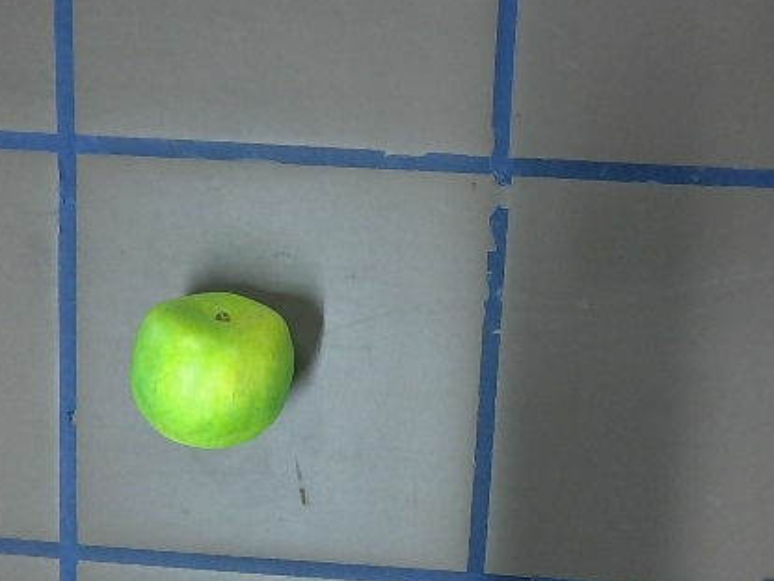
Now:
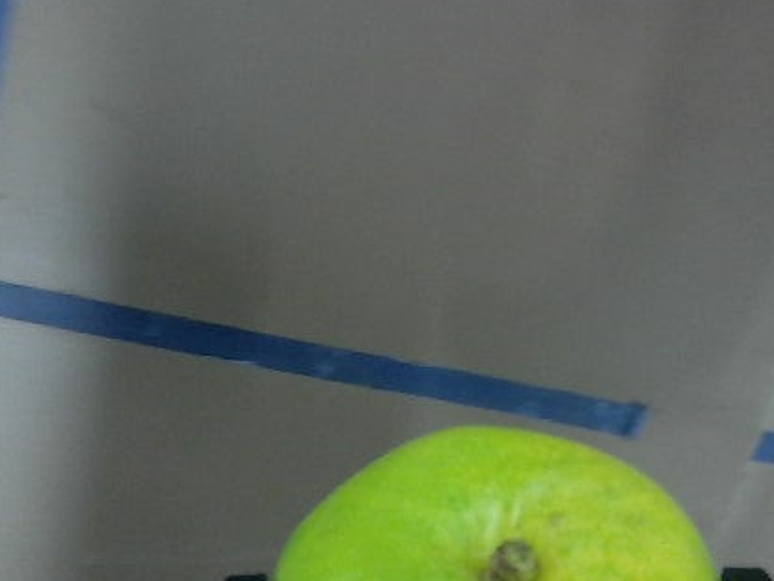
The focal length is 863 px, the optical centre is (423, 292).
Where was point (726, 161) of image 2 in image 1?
out of view
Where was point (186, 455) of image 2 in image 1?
[627, 238]
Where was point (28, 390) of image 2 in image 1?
[545, 214]
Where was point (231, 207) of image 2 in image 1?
[638, 101]
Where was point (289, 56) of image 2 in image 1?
[658, 20]
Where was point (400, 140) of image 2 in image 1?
[719, 51]
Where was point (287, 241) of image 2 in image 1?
[668, 113]
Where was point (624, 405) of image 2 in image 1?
out of view
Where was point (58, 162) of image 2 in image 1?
[552, 93]
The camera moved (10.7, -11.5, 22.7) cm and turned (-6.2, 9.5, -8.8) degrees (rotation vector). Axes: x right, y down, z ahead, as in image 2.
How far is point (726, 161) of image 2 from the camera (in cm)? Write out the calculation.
In image 1: out of view, so can't triangulate
Estimated depth ≈ 23.8 cm
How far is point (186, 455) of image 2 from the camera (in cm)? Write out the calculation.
In image 1: (627, 238)
Lens distortion: small
With the camera's turn undone = (627, 238) rotated by (6.2, -9.5, 8.8) degrees = (495, 167)
Parallax in x = 495 - 186 = 309 px
Pixels from centre = 495 - 423 = 72 px
Depth = (focal length * move right - pixels from centre * move ahead) / parallax = (863 * 10.7 - 72 * 22.7) / 309 = (9234.1 - 1634.4) / 309 = 7599.7 / 309 = 24.6 cm
